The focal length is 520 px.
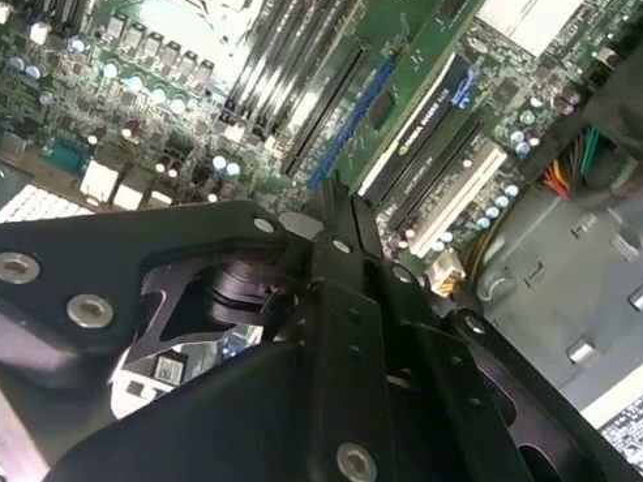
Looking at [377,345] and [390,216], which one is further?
[390,216]

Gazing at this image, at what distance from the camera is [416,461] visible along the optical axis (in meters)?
0.08

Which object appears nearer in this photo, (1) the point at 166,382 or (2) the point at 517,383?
(2) the point at 517,383

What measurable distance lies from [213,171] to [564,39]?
0.712 feet

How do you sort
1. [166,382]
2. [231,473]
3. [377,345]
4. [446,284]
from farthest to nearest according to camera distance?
[446,284]
[166,382]
[377,345]
[231,473]

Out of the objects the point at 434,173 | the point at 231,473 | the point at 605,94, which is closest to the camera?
the point at 231,473

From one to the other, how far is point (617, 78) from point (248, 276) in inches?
9.66

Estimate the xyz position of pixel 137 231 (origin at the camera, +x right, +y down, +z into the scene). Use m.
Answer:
(-0.033, -0.002, 0.093)

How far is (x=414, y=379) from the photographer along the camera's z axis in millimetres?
99

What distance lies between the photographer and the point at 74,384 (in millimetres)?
70

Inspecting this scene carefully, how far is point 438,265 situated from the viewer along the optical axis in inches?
14.04

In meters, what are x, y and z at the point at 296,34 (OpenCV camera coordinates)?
(-0.014, -0.113, 0.281)

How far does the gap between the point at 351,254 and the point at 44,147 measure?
26.2cm

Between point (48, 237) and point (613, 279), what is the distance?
25.2 centimetres

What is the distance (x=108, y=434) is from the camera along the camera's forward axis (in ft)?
0.20

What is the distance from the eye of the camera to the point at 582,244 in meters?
0.28

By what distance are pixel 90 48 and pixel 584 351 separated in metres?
0.30

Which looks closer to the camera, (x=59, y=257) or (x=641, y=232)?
(x=59, y=257)

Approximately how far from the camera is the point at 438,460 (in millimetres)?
80

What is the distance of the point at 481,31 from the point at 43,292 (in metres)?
0.28

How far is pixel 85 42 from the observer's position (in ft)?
0.92

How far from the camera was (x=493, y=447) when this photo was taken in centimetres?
7.9

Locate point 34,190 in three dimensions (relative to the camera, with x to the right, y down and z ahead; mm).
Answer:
(-163, -28, 286)
